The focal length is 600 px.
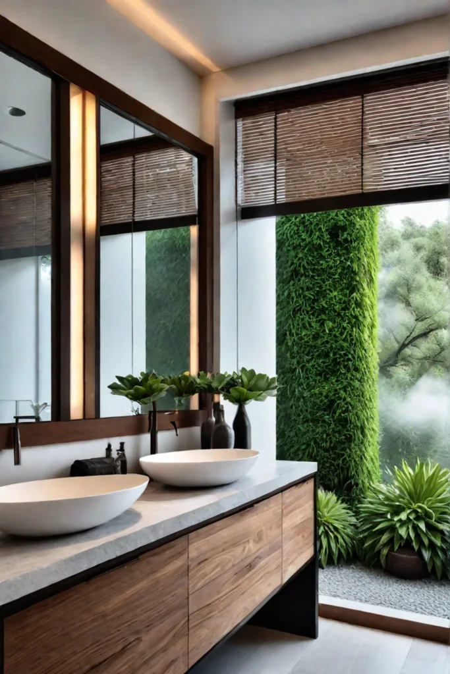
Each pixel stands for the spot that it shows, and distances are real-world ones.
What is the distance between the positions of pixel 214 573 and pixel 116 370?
98cm

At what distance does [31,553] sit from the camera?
133 centimetres

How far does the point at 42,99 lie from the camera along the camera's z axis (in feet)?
7.32

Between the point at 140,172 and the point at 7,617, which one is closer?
the point at 7,617

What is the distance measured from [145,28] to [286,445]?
9.61ft

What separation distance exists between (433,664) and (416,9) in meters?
2.84

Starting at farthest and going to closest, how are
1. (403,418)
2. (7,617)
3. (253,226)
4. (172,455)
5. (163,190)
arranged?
(403,418), (253,226), (163,190), (172,455), (7,617)

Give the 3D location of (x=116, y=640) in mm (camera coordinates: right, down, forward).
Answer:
(-259, 725, 1438)

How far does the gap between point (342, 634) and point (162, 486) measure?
1.27 meters

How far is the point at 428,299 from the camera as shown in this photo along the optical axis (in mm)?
4344

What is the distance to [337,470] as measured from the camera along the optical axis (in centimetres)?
429

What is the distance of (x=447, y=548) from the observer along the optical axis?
3.52 meters

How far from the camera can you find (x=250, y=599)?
2.09 meters

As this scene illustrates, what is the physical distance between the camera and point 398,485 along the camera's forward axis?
12.5 ft

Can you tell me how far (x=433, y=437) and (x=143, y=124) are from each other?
288cm

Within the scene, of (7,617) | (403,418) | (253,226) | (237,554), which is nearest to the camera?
(7,617)

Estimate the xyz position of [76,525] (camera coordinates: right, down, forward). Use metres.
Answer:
(-0.35, 0.44, 1.41)

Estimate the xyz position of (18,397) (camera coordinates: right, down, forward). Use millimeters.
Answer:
(-701, 204, 2045)

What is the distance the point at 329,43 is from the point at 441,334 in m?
2.16

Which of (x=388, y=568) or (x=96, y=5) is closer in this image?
(x=96, y=5)

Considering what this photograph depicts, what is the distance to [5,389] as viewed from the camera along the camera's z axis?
1.99 m

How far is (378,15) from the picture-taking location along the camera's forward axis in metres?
2.78

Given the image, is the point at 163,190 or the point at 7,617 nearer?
the point at 7,617
